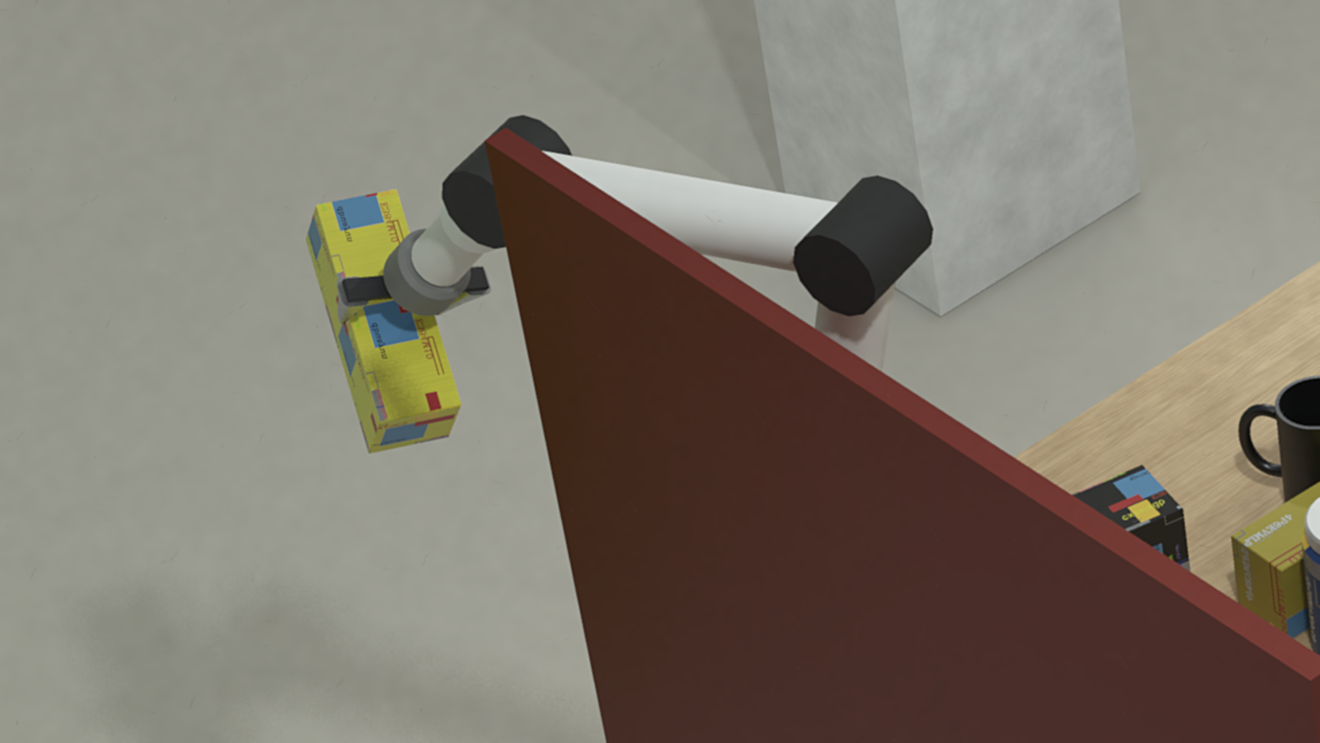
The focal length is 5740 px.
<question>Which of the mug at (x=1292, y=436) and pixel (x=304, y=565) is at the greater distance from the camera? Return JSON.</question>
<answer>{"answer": "pixel (x=304, y=565)"}</answer>
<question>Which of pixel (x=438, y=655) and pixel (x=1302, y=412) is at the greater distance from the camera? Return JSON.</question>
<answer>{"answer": "pixel (x=438, y=655)"}</answer>
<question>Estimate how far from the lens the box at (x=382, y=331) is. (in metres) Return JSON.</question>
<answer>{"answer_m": 4.65}</answer>
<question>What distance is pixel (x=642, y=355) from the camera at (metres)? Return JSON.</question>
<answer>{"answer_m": 4.12}</answer>
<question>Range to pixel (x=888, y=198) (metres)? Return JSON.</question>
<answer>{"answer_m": 4.26}</answer>
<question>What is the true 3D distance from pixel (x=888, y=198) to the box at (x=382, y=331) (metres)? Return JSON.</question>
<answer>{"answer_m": 0.56}</answer>
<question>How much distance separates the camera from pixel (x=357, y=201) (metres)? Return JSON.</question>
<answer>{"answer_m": 4.69}</answer>
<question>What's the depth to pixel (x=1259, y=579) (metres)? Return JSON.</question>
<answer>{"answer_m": 4.43}</answer>
